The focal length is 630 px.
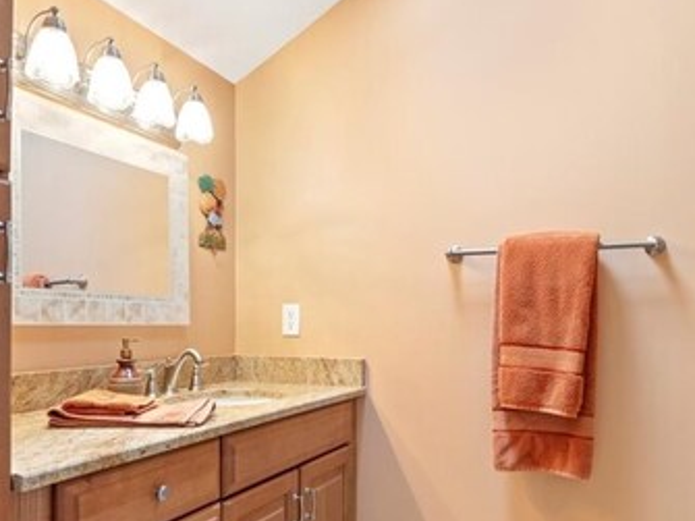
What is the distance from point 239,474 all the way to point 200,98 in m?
1.28

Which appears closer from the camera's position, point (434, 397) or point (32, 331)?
point (32, 331)

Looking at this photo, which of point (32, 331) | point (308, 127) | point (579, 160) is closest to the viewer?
point (32, 331)

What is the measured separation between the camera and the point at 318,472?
1896 millimetres

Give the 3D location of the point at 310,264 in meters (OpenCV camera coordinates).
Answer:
(-0.14, 0.02, 2.31)

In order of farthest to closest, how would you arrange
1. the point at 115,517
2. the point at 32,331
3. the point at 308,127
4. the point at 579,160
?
the point at 308,127 → the point at 579,160 → the point at 32,331 → the point at 115,517

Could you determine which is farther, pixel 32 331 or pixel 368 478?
pixel 368 478

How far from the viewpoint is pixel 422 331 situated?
2.11 m

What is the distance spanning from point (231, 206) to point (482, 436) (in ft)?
4.08

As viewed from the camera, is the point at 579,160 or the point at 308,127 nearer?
the point at 579,160

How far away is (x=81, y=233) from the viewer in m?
1.82

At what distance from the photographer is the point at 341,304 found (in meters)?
2.24

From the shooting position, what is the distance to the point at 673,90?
1.86 m

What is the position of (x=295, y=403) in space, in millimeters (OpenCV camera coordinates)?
(-143, 398, 1724)

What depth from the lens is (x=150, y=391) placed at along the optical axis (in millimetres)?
1853

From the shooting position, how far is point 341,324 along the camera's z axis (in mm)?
2240

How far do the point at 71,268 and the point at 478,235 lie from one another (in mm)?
1228

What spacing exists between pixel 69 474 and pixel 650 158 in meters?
1.71

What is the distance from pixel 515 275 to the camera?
1.89 metres

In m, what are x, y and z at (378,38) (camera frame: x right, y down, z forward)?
(0.11, -0.76, 2.25)

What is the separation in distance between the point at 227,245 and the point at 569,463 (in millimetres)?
1393

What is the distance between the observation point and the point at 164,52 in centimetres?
212

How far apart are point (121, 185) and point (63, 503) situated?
1.14 m
